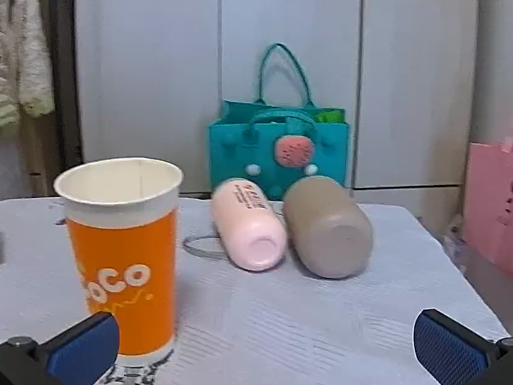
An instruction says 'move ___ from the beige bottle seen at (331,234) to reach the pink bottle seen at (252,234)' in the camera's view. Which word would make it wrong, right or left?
right
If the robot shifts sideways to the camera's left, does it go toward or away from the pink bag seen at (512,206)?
away from
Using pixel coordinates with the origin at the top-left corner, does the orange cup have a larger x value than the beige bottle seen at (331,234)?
no
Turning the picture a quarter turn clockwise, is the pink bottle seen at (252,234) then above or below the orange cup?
below
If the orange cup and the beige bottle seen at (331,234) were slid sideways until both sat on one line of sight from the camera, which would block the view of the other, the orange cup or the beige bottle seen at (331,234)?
the orange cup
